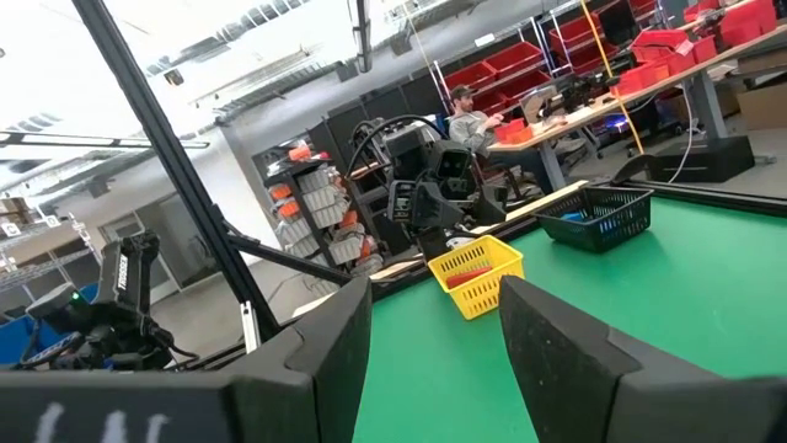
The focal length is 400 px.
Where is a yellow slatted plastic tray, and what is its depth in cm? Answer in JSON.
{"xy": [485, 252], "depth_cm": 65.4}
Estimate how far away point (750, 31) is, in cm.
221.2
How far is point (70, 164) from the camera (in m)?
4.248
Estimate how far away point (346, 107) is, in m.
4.686
